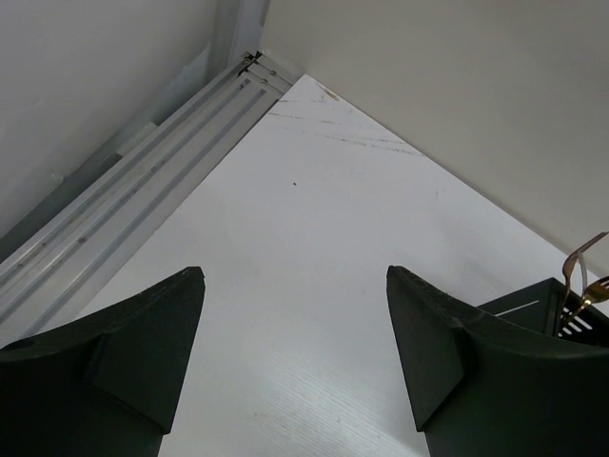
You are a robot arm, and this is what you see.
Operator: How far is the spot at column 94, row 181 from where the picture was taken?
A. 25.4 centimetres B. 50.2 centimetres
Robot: B
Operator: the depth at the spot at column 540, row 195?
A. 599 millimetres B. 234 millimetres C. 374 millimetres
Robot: A
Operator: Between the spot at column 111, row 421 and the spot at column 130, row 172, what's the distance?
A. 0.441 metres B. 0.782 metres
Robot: A
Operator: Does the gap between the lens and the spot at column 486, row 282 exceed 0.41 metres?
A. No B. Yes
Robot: B
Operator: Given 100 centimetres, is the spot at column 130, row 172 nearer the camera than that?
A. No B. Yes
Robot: B
